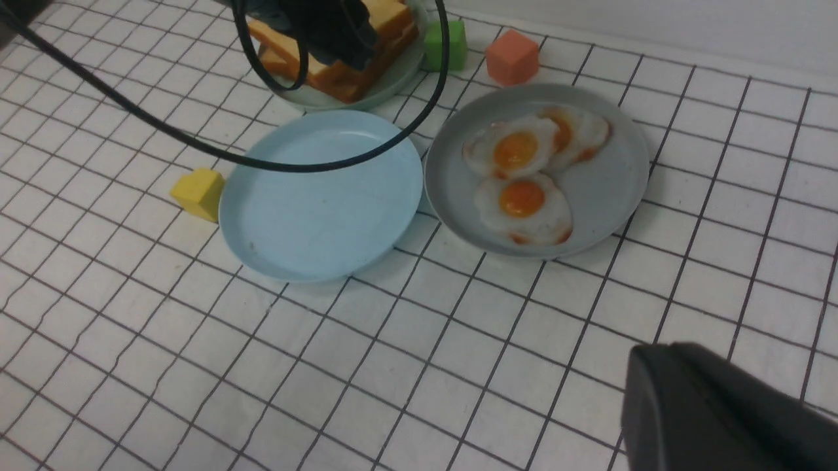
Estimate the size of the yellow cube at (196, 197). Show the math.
Physical span ≈ 4.4 cm
Edge pixels: (191, 213), (207, 169)
Span in the image = √((207 - 191)² + (213 - 169)²) = 47 px
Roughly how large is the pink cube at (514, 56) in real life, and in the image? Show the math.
Physical span ≈ 4.9 cm
Edge pixels: (493, 78), (531, 40)
Span in the image = √((531 - 493)² + (78 - 40)²) = 54 px
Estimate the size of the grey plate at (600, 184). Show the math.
Physical span ≈ 18.6 cm
Edge pixels: (425, 171), (647, 171)
Span in the image = 647 - 425 = 222 px
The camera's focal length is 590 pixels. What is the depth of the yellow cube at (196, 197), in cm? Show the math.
Distance = focal length · physical span / span in the image = 590 · 4.4 / 47 = 55.2 cm
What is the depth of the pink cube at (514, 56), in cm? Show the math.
Distance = focal length · physical span / span in the image = 590 · 4.9 / 54 = 53.5 cm
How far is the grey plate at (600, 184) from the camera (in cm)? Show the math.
Distance = focal length · physical span / span in the image = 590 · 18.6 / 222 = 49.4 cm
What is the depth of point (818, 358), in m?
0.404
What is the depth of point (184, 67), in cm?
68.4
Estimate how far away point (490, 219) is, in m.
0.499
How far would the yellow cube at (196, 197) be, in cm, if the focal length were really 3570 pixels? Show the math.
Distance = focal length · physical span / span in the image = 3570 · 4.4 / 47 = 334.2 cm
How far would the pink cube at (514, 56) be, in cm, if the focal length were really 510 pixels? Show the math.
Distance = focal length · physical span / span in the image = 510 · 4.9 / 54 = 46.3 cm
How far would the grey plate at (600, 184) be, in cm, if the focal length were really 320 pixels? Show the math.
Distance = focal length · physical span / span in the image = 320 · 18.6 / 222 = 26.8 cm
